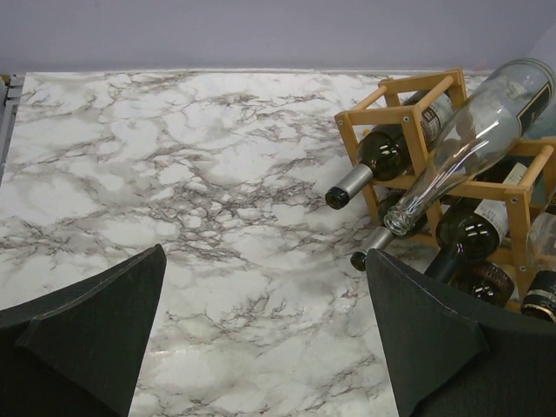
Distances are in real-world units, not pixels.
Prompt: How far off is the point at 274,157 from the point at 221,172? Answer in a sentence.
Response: My estimate is 10.4 cm.

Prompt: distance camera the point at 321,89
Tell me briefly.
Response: Around 74.2 cm.

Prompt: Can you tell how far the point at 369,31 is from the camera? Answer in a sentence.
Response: It's roughly 72.2 cm from the lens.

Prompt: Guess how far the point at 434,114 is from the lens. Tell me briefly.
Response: Approximately 48.3 cm.

